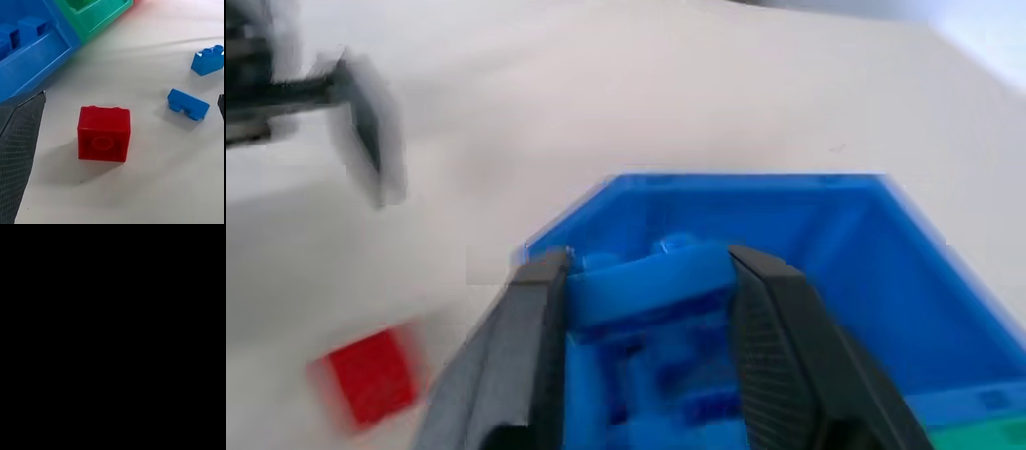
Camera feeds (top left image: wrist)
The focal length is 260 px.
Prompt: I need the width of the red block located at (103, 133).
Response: I'd estimate 31 mm.

